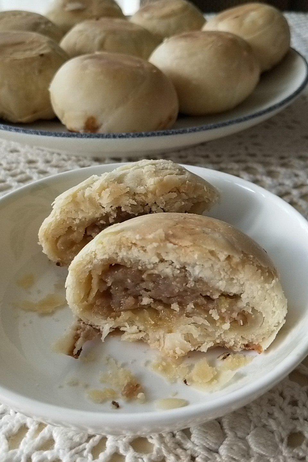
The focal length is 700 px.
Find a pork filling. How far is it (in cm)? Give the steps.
Position in the image: (163, 295)
Edge pixels: (97, 285), (243, 306)
Size in pixels = sqrt((243 - 97)^2 + (306 - 285)^2) = 148 px
Actual size ≈ 4.6 cm
Distance from the camera = focal length * actual size / size in pixels = 700 * 4.6 / 148 = 21.8 cm
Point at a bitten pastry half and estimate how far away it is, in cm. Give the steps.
Position in the image: (178, 285)
Edge pixels: (70, 270), (286, 300)
Size in pixels = sqrt((286 - 70)^2 + (300 - 270)^2) = 218 px
Actual size ≈ 6.5 cm
Distance from the camera = focal length * actual size / size in pixels = 700 * 6.5 / 218 = 20.9 cm
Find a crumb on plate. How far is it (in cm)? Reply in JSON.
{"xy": [170, 403], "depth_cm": 18.7}
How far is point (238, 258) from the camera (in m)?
0.196
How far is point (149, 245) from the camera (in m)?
0.198
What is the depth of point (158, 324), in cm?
21.4
